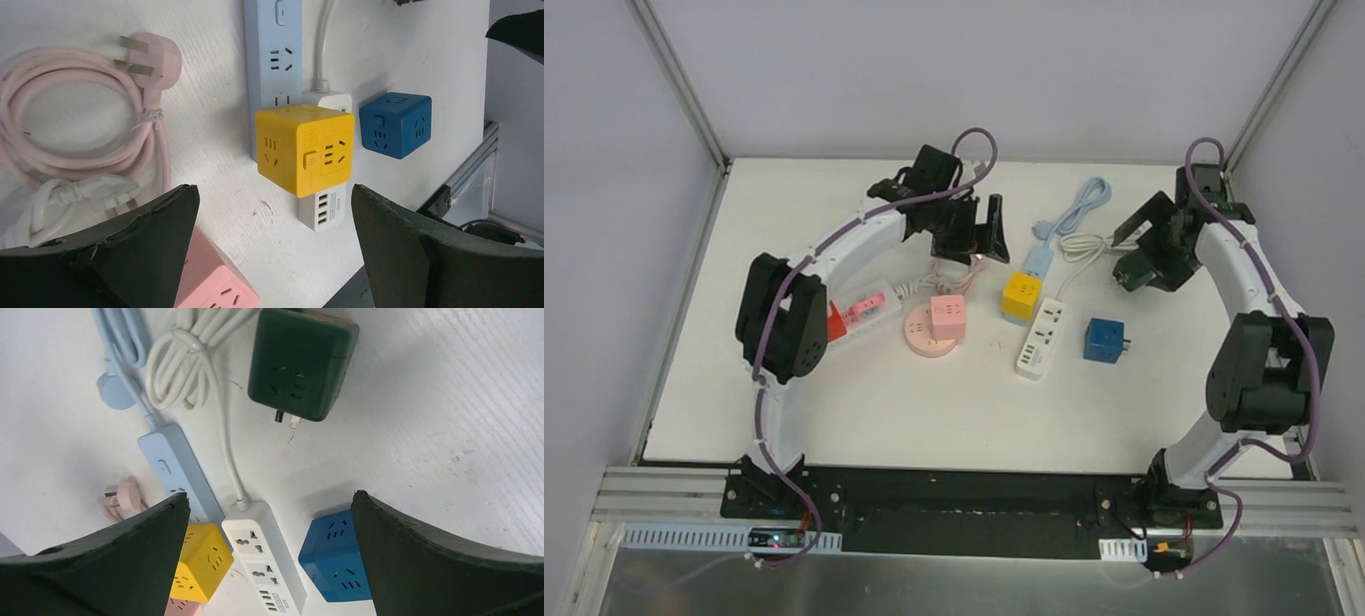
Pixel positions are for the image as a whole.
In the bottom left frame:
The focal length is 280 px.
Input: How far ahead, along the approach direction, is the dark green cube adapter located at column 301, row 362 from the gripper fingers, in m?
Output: 0.067 m in the pointing direction.
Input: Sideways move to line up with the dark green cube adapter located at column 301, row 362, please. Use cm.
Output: Estimate: 2.0 cm to the right.
